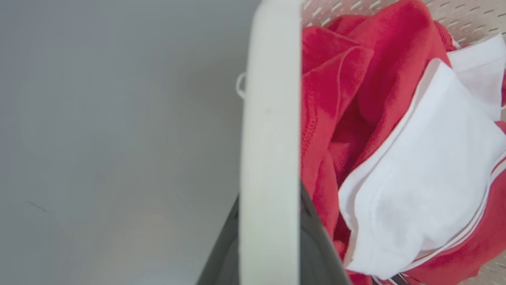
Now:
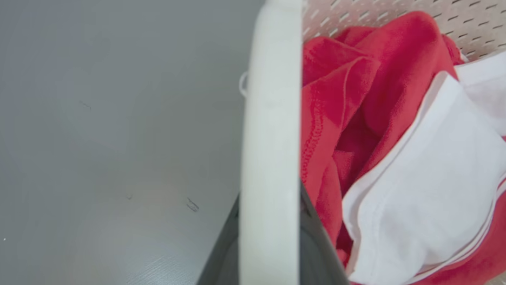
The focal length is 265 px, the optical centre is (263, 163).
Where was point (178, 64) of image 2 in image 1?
[169, 110]
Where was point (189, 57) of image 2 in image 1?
[188, 96]
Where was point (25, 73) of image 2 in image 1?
out of view
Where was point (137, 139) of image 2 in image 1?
[98, 251]
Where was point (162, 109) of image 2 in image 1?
[141, 194]
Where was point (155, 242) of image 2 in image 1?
out of view
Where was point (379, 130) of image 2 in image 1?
moved
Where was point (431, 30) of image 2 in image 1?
moved
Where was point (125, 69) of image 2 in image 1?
[68, 124]
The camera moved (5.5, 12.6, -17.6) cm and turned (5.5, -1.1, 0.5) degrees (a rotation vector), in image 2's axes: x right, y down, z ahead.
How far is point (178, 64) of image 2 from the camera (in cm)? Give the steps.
Match in image 1: (169, 110)
Lens distortion: small
Without the rotation = (169, 110) rotated by (-5.5, 1.1, -0.5) degrees = (176, 137)
Parallax in y = 137 - 64 = 73 px
Pixels from centre = 137 - 163 = -26 px
Depth = (focal length * move down - pixels from centre * move ahead) / parallax = (265 * 12.6 - (-26) * (-17.6)) / 73 = (3339 - 457.6) / 73 = 2881.4 / 73 = 39.5 cm
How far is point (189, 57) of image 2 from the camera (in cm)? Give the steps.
Match in image 1: (188, 96)
Lens distortion: small
Without the rotation = (188, 96) rotated by (-5.5, 1.1, -0.5) degrees = (194, 123)
Parallax in y = 123 - 57 = 66 px
Pixels from centre = 123 - 163 = -40 px
Depth = (focal length * move down - pixels from centre * move ahead) / parallax = (265 * 12.6 - (-40) * (-17.6)) / 66 = (3339 - 704) / 66 = 2635 / 66 = 39.9 cm
